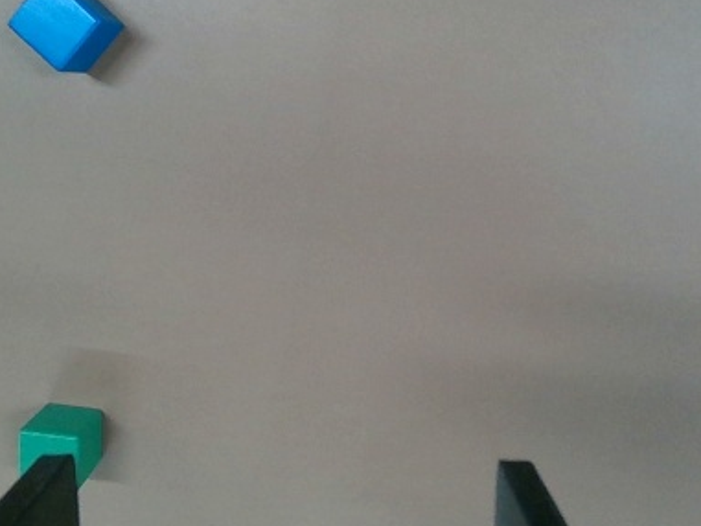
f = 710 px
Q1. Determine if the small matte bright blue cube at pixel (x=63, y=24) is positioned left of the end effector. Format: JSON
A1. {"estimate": true}

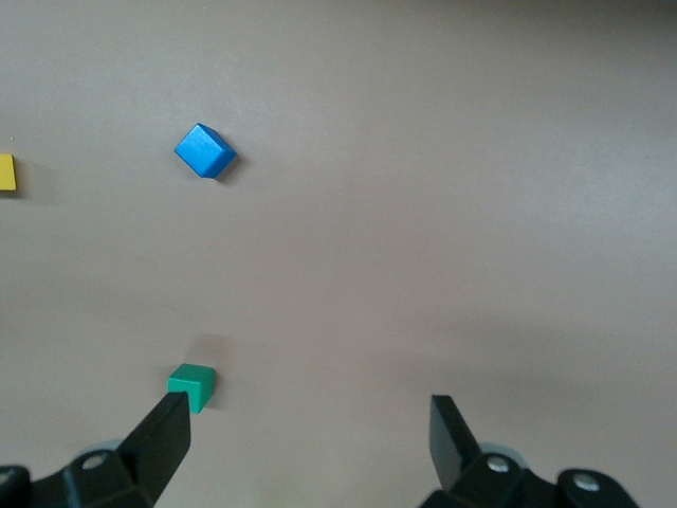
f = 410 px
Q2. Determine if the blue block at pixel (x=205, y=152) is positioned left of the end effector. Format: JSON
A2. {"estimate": true}

